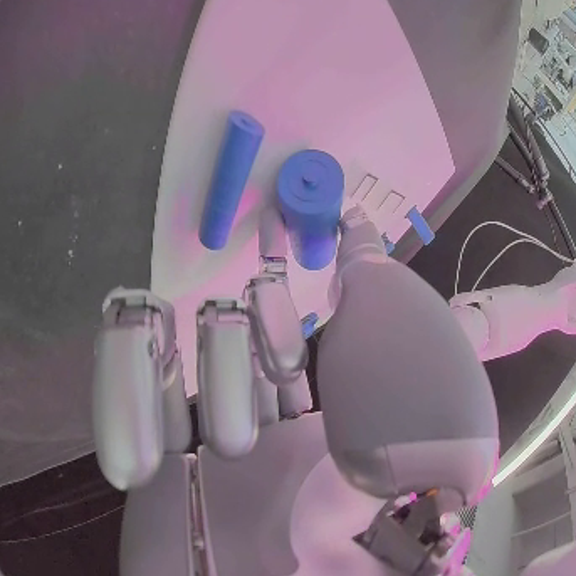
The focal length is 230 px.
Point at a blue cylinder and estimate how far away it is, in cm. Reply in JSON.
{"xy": [242, 136], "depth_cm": 6.9}
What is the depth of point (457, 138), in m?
0.228
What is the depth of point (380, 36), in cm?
8.1
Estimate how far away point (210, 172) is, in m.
0.085
